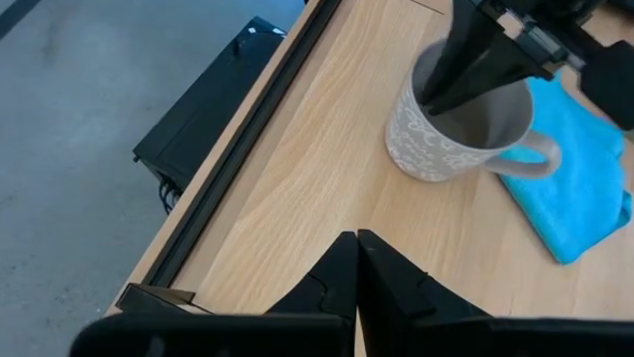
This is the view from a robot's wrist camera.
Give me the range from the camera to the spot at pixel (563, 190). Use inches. Maybe 15.3 inches.
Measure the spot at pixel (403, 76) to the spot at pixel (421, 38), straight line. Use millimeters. Best guess: 63 millimeters.
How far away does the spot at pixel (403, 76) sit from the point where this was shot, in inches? 15.1 inches, roughly.
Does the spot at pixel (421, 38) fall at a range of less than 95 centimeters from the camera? Yep.
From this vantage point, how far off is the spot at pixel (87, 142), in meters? Estimated at 1.237 meters.
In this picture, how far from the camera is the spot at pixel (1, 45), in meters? Depth: 1.339 meters.
